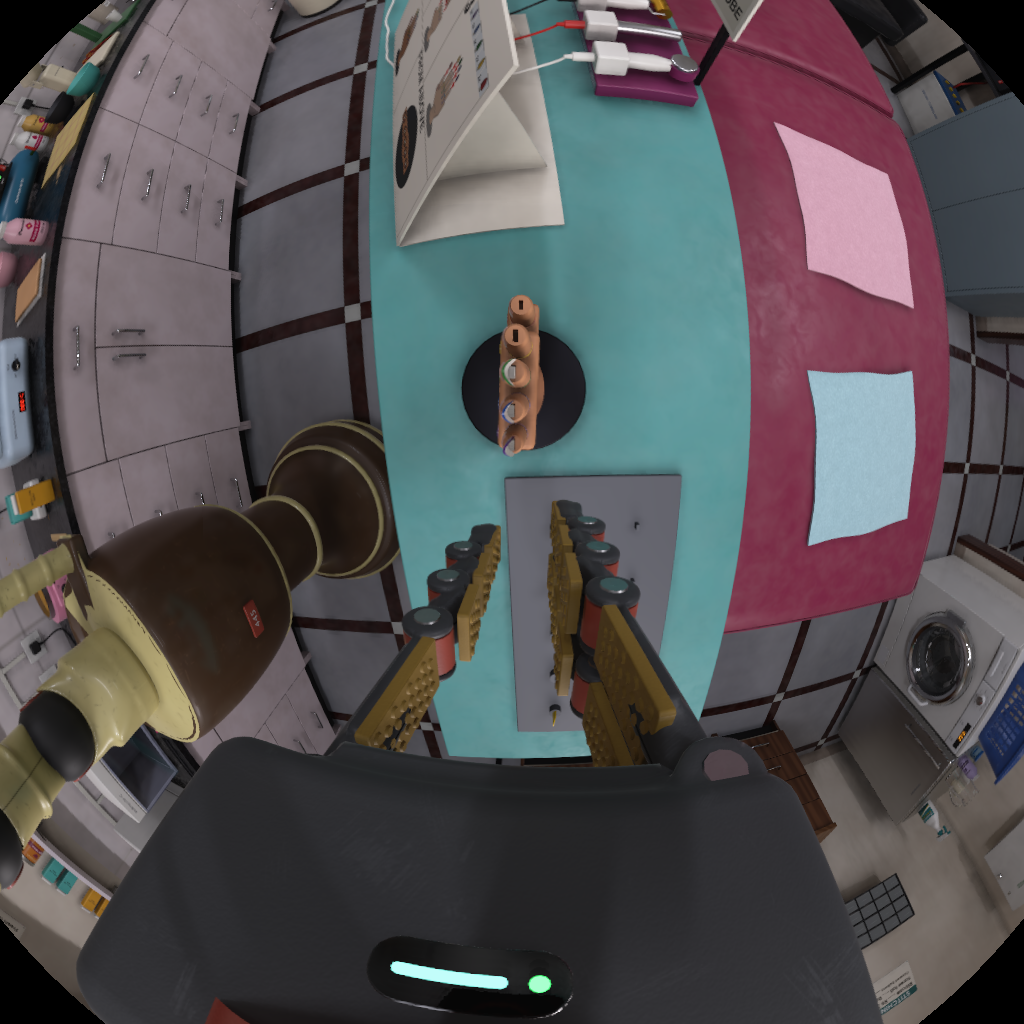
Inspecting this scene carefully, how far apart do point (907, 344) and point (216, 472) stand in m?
1.865

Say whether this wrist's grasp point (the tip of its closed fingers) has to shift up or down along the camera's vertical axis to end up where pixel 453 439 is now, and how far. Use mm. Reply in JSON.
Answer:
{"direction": "up", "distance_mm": 104}

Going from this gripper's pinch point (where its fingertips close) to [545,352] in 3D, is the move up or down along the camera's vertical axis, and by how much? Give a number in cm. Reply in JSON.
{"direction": "up", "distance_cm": 19.0}

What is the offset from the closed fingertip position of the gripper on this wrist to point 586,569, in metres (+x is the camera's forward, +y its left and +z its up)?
(-0.055, -0.017, 0.004)

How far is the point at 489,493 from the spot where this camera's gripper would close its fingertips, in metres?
0.299

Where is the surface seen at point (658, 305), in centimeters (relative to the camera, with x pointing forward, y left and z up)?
(38.1, -16.5, 23.3)

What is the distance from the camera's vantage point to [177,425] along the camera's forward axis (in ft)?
2.847

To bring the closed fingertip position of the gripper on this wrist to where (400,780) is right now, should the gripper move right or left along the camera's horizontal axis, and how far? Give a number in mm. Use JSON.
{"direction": "left", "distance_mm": 20}

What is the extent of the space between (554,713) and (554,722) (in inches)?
0.68

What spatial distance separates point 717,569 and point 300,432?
1218mm

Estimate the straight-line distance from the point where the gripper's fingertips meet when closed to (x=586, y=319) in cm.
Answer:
33.3

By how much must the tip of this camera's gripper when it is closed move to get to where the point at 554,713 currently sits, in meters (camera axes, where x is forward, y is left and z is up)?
(0.369, -0.059, -0.281)

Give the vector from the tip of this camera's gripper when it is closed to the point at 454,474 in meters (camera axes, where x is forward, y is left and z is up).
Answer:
(0.289, 0.072, 0.065)

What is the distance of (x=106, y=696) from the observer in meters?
0.284

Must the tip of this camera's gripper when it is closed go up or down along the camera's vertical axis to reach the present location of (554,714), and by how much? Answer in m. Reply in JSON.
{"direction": "down", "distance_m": 0.282}

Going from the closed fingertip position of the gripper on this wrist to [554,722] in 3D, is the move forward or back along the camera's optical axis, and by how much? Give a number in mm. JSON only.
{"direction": "forward", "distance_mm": 353}

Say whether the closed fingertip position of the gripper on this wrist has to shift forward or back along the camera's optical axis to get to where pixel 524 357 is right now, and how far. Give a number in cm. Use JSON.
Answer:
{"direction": "forward", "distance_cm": 10.4}

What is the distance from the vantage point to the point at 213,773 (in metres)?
0.035

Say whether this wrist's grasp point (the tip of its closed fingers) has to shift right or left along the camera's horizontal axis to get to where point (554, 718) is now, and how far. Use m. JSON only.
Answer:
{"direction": "right", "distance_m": 0.058}

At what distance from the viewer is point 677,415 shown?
0.419 metres
